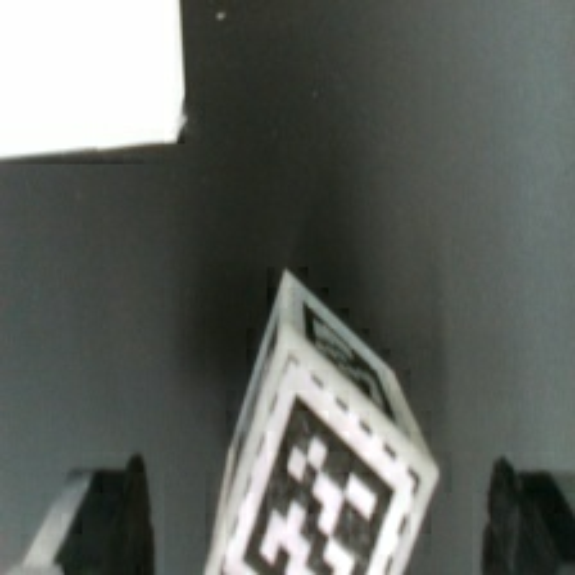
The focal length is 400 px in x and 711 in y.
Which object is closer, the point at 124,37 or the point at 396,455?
the point at 396,455

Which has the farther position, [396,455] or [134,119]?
[134,119]

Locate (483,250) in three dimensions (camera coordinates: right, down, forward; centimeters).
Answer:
(4.6, -0.4, 9.7)

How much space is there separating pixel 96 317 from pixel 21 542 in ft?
0.131

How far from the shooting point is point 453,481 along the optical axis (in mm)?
103

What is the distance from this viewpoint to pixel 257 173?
0.095m

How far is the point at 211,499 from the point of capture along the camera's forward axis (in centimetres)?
10.3

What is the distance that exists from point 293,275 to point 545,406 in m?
0.065

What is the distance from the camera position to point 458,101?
0.094 meters

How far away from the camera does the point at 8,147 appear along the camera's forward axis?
0.308 feet

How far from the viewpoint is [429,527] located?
0.341ft

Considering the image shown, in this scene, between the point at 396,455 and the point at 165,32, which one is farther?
the point at 165,32

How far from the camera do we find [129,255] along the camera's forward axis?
0.097 meters

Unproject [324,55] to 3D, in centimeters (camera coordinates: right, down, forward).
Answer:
(0.8, -2.9, 9.3)

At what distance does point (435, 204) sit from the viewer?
0.316 ft

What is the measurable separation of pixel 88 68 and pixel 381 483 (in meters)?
0.081

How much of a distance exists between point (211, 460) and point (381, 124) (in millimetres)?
62

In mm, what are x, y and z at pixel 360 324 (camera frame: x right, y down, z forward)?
(17, 6, 99)

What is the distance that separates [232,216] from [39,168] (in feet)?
0.147

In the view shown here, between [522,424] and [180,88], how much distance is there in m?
0.095

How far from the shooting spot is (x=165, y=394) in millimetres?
100
